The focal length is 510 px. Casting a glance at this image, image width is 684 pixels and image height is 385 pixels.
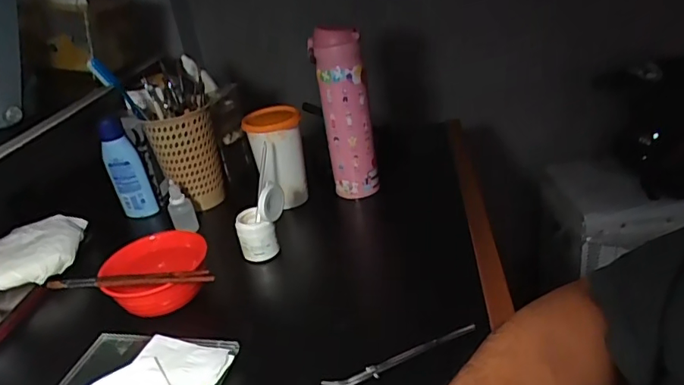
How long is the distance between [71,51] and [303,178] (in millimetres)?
359

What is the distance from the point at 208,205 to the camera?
2.400 feet

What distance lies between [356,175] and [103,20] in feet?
1.38

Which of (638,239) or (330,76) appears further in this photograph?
(638,239)

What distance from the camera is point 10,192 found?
759 mm

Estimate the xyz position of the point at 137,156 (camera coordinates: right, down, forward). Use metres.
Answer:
(-0.275, -0.049, 0.694)

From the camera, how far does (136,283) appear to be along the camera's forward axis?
50.2 centimetres

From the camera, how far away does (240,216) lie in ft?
1.95

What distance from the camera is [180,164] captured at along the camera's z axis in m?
0.69

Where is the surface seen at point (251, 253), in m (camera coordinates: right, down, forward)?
(-0.104, 0.070, 0.590)

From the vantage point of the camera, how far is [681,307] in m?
0.31

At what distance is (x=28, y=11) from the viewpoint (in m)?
0.68

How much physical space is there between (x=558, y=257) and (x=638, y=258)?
2.678 ft

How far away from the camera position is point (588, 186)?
1.23 metres

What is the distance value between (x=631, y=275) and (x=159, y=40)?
0.98m

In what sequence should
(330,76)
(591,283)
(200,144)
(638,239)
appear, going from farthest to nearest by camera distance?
(638,239) > (200,144) > (330,76) > (591,283)

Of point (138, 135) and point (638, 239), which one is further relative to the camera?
point (638, 239)

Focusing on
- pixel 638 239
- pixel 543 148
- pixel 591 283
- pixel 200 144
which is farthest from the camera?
pixel 543 148

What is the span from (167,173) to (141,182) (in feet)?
0.12

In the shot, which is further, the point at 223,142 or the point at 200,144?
the point at 223,142

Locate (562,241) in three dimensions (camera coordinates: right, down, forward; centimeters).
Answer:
(47.8, 10.6, 111.8)

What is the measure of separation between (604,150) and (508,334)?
1000 millimetres

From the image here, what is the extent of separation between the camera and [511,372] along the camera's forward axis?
30.8cm
